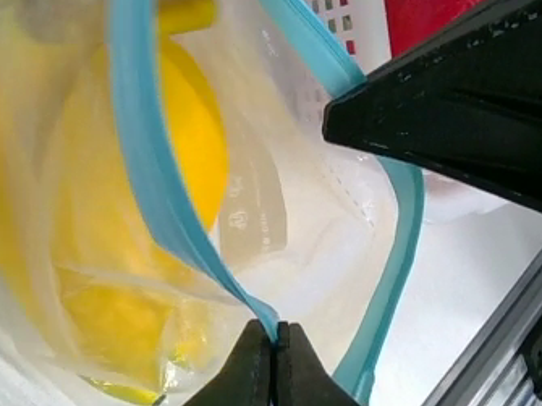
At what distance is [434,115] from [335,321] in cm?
23.3

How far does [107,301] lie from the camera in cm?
21.4

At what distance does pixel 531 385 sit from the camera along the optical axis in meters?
0.545

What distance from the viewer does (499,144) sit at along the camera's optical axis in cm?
18.1

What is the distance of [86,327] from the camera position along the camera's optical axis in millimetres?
218

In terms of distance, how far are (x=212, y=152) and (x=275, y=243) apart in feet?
0.434

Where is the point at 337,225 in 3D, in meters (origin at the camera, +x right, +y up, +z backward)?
(0.041, -0.014, -0.387)

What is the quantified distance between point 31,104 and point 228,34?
13.0 cm

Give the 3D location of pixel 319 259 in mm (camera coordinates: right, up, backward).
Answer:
(30, -35, -382)

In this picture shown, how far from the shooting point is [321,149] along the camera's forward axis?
1.204 ft

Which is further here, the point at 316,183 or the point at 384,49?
the point at 316,183

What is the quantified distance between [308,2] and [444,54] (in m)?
0.142

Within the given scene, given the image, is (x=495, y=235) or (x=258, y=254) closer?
(x=258, y=254)

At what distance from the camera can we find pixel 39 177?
0.224m

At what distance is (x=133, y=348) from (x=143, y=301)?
0.018 metres

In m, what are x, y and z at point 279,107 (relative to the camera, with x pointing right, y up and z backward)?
(0.005, 0.051, -0.349)

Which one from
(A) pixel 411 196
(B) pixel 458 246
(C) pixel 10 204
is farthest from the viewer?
(B) pixel 458 246

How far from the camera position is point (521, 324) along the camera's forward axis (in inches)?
20.73

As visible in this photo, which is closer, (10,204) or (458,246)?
(10,204)

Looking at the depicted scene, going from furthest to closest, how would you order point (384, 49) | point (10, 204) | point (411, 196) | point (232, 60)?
point (232, 60) → point (384, 49) → point (10, 204) → point (411, 196)

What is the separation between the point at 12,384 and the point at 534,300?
43.1 cm

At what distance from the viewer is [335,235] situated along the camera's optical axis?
0.387 meters

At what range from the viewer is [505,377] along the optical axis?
0.519 m
